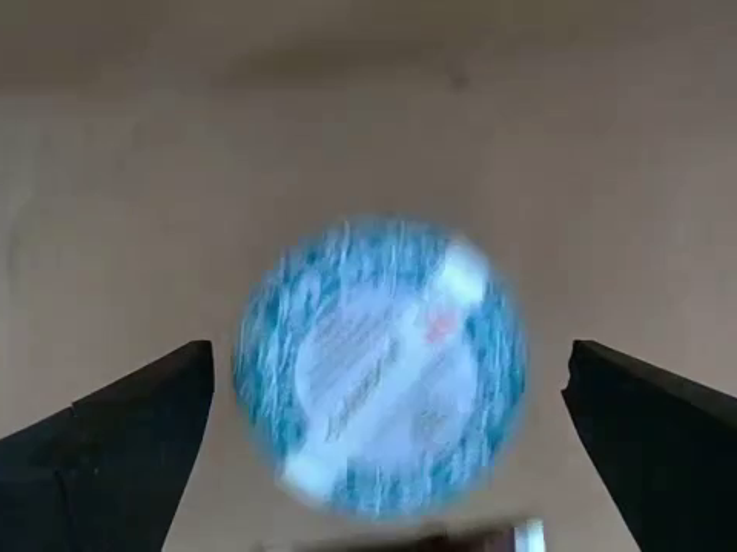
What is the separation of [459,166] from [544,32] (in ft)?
0.143

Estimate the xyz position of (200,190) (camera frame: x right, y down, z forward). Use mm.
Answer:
(-46, -23, 134)

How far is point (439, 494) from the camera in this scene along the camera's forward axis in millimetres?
95

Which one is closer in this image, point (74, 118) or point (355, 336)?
point (355, 336)

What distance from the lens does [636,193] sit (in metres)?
0.138

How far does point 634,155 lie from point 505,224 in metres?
0.040

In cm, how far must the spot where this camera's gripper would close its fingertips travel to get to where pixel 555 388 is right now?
5.5

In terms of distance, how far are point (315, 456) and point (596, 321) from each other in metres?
0.088

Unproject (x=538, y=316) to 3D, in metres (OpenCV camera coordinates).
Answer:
(0.046, 0.011, 0.138)

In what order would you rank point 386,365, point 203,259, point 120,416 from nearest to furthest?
point 120,416 → point 386,365 → point 203,259

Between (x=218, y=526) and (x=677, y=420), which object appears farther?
(x=218, y=526)

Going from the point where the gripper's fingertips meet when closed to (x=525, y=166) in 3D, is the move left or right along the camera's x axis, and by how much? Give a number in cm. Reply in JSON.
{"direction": "right", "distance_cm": 3.7}

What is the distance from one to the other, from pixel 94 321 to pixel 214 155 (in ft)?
0.186

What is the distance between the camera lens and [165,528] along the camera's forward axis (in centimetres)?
8.2

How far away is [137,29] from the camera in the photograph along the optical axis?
134mm

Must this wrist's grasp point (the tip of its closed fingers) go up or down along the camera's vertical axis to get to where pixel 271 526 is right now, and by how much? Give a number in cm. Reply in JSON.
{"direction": "down", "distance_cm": 5.1}

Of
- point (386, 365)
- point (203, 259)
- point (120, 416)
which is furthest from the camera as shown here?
point (203, 259)

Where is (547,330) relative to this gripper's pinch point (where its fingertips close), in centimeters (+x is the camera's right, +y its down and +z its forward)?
(4.3, -0.4, 2.8)

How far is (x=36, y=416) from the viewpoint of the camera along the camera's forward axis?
13.4 centimetres

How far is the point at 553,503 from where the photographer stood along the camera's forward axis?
139 mm

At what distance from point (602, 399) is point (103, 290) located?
0.124 meters

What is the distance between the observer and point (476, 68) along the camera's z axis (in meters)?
0.136

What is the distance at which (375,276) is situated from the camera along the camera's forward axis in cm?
9.6

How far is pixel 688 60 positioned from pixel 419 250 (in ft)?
0.335

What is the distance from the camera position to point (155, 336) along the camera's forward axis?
133 millimetres

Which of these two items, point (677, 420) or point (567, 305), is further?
point (567, 305)

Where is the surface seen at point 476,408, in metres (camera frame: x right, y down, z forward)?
(0.021, 0.026, 0.096)
